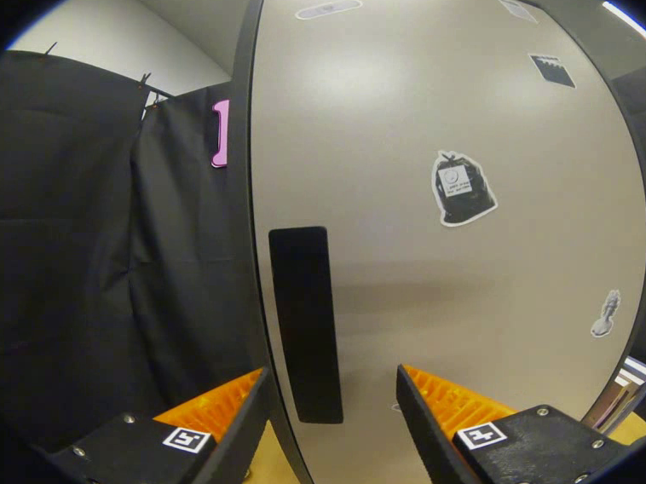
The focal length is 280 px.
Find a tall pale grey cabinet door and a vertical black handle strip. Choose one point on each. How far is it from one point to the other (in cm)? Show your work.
Tall pale grey cabinet door: pixel (491, 285), depth ≈ 16.2 cm
Vertical black handle strip: pixel (306, 325), depth ≈ 16.6 cm
Difference across the image ≈ 12.2 cm
Depth difference = 16.6 - 16.2 = 0.4 cm
Straight-line distance = √(difference across the image² + depth difference²) = √(12.2² + 0.4²) = 12.2 cm
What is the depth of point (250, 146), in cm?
16.5
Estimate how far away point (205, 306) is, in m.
0.897
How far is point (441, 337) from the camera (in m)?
0.166
